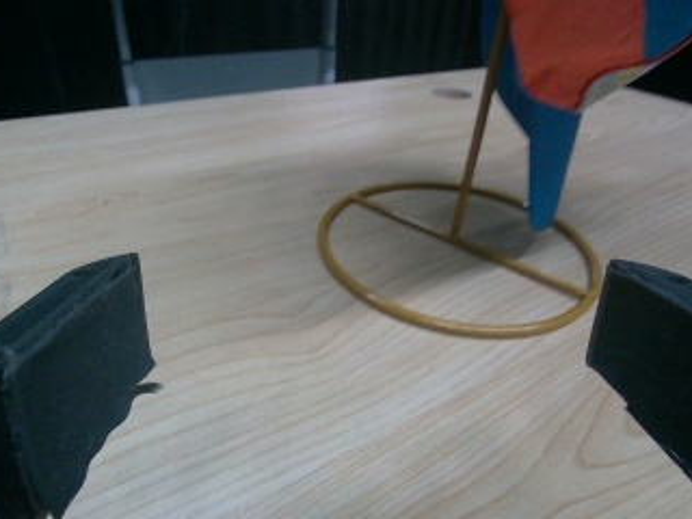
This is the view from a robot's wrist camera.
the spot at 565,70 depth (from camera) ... 0.192 metres
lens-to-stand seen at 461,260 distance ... 0.268 metres
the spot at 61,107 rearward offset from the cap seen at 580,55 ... 1.216 metres
